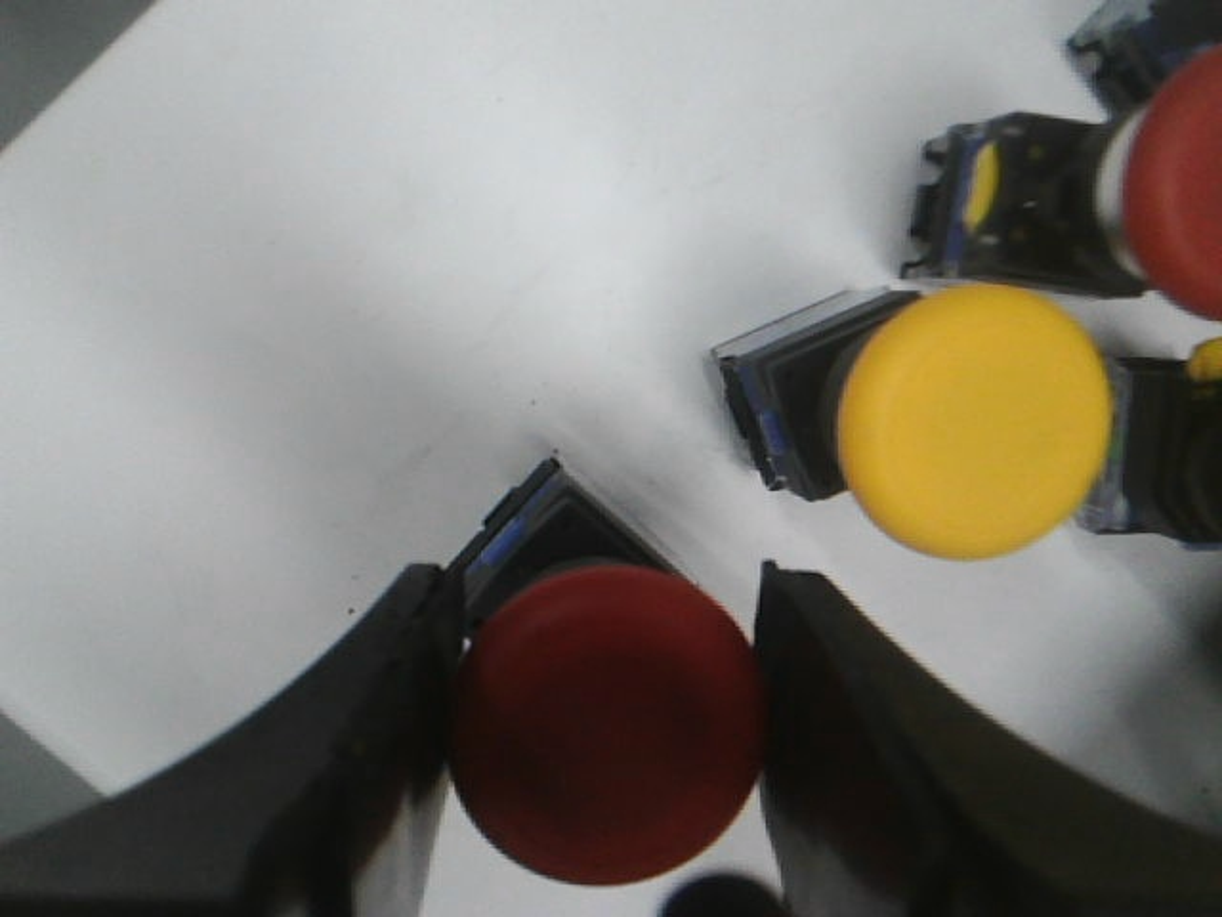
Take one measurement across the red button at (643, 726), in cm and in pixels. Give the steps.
True span ≈ 3.7 cm
Edges: (454, 717), (763, 732)
Span in pixels = sqrt((763 - 454)^2 + (732 - 717)^2) = 309 px
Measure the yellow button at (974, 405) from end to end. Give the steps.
True span ≈ 3.7 cm
Edges: (974, 285), (974, 556)
Span in pixels = 556 - 285 = 271 px
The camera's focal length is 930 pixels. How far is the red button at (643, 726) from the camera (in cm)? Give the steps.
Depth = focal length * true span / span in pixels = 930 * 3.7 / 309 = 11.1 cm
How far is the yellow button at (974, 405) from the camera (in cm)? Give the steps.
Depth = focal length * true span / span in pixels = 930 * 3.7 / 271 = 12.7 cm
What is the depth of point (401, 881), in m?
0.09
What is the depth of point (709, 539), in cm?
20.4
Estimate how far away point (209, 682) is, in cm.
19.2
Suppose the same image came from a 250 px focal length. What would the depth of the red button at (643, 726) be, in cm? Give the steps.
Depth = focal length * true span / span in pixels = 250 * 3.7 / 309 = 3.0 cm
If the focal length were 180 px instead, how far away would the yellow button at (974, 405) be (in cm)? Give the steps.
Depth = focal length * true span / span in pixels = 180 * 3.7 / 271 = 2.5 cm
